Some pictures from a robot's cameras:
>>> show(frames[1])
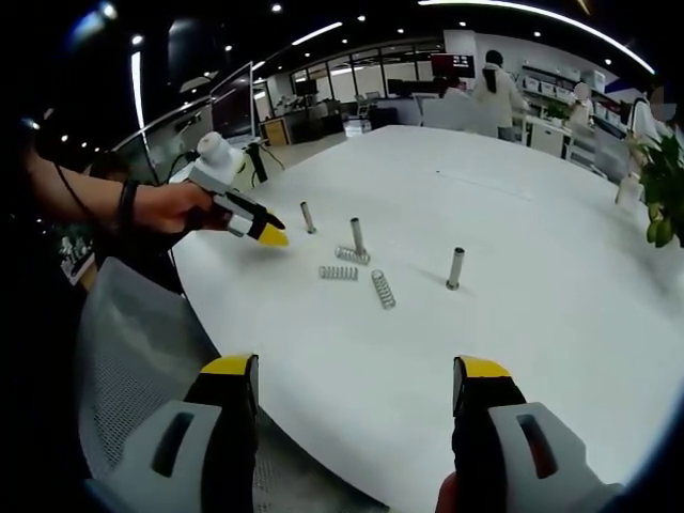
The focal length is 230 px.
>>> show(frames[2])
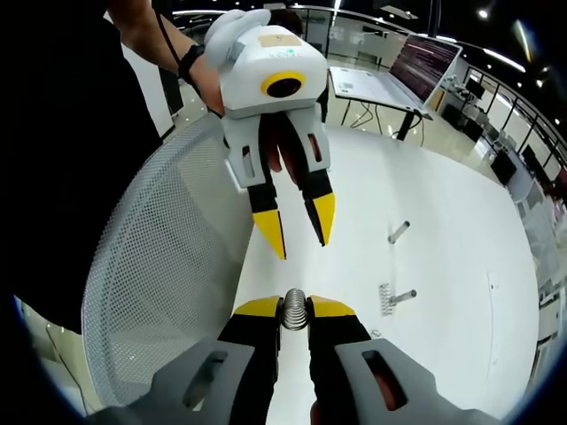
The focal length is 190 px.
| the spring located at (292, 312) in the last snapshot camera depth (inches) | 4.0 |
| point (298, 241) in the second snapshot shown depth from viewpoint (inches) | 11.8 |
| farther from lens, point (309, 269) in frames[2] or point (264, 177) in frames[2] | point (309, 269) in frames[2] |
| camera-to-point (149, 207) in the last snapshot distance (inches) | 7.2 |
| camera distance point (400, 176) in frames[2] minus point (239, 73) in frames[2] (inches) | 12.8 |
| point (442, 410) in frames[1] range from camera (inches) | 6.2 |
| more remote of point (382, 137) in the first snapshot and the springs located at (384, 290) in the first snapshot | point (382, 137) in the first snapshot |
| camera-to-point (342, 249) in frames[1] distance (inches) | 13.4 |
